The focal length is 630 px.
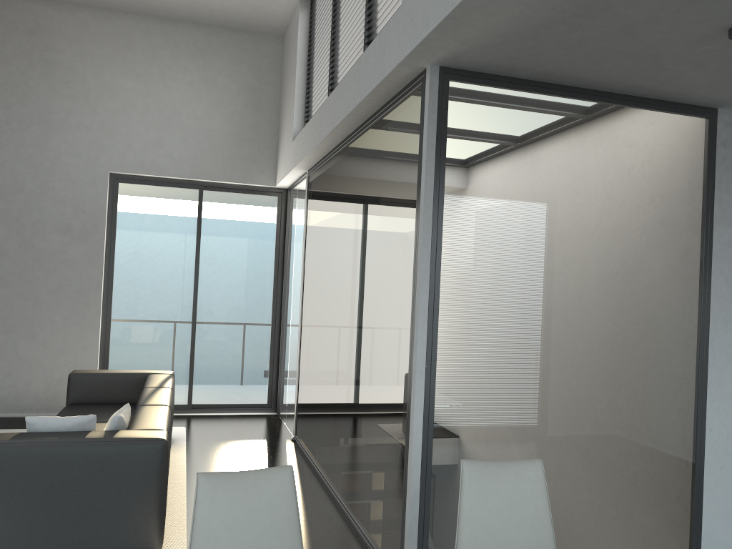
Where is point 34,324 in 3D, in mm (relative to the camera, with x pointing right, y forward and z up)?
(-3561, 6814, -534)

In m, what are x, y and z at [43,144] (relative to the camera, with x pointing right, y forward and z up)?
(-3.48, 6.84, 1.41)

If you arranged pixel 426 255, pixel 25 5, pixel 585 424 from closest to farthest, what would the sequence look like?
pixel 426 255 < pixel 585 424 < pixel 25 5

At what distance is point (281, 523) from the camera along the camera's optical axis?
201cm

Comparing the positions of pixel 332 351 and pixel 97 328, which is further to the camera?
pixel 97 328

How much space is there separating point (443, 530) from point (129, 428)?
1.92 meters

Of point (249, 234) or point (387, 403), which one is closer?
point (387, 403)

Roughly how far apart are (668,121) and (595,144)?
510mm

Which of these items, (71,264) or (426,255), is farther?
(71,264)

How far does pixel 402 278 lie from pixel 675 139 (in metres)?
1.76

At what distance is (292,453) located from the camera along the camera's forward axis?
5825 millimetres

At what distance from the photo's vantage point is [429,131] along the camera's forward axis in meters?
3.20

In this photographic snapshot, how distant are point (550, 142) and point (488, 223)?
1.89 ft

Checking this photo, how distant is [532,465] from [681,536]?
1951mm

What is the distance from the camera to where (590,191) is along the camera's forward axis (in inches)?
136

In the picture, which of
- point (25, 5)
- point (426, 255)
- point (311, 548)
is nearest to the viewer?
point (426, 255)

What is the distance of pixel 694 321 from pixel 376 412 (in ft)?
6.28

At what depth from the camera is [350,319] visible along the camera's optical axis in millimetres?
4472

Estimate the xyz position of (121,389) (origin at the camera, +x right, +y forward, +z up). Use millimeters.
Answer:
(-2238, 5811, -1058)

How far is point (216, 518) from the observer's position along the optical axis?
1.93 meters

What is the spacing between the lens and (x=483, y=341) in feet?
10.8

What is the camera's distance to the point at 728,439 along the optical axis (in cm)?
371

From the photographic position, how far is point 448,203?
323 centimetres
